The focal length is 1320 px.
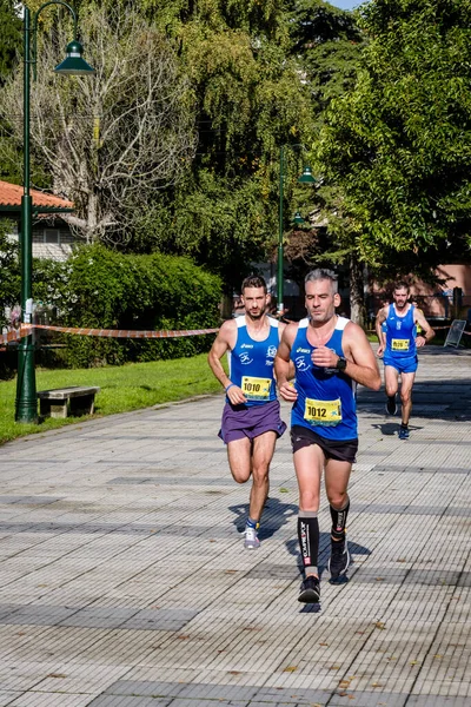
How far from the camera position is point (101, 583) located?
7.74 meters

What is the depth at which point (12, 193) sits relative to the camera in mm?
38844

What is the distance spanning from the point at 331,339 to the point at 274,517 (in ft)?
9.91

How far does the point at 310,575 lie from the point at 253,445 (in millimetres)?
2037

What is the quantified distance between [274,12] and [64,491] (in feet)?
104

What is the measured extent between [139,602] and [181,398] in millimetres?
15060

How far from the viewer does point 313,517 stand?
730 centimetres

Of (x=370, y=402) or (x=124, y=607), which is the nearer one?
(x=124, y=607)

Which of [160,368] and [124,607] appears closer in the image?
[124,607]

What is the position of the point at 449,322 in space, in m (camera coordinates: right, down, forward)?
(8.76, -1.28, 54.31)

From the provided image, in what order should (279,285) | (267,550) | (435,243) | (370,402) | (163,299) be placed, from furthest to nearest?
1. (279,285)
2. (163,299)
3. (370,402)
4. (435,243)
5. (267,550)

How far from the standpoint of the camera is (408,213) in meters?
17.0

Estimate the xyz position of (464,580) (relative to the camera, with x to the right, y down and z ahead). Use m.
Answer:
(1.34, 1.33, 7.78)

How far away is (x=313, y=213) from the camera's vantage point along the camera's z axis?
182 feet

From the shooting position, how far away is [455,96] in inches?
654

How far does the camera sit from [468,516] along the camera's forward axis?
394 inches

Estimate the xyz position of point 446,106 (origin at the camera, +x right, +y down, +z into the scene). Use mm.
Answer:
(2671, -3117, 16734)

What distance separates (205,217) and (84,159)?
3.99 metres

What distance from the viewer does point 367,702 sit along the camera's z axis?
17.5ft

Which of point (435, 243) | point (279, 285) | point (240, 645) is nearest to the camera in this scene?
point (240, 645)

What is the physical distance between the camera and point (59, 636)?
653cm

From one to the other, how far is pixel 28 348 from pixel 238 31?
24.3m
